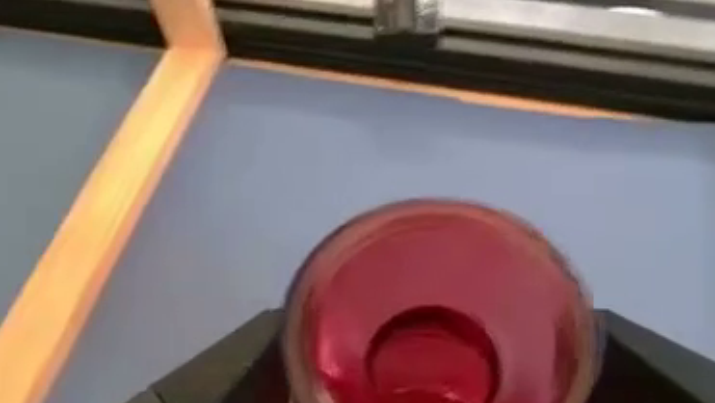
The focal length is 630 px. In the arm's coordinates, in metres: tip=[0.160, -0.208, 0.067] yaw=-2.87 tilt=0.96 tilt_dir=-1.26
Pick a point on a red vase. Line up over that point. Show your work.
Red vase: at (434, 359)
Going straight down, the gripper lands at: (436, 344)
Error right in the picture ~ -0.001 m
Error up in the picture ~ -0.002 m
Picture right, in the arm's axes = (cos(yaw), sin(yaw)) = (cos(-2.87), sin(-2.87)) = (-0.963, -0.268)
Picture up, in the arm's axes = (-sin(yaw), cos(yaw)) = (0.268, -0.963)
Move = error right * picture right + error up * picture up = -0.001 * (-0.963, -0.268) + (-0.002) * (0.268, -0.963) = (0.000, 0.002) m
New position = tip + move = (0.160, -0.208) + (0.000, 0.002) = (0.160, -0.206) m
Distance to move = sqrt(0.000**2 + 0.002**2) = 0.002 m
Already lined up (within 0.02 m)? 0.002 < 0.02, so yes
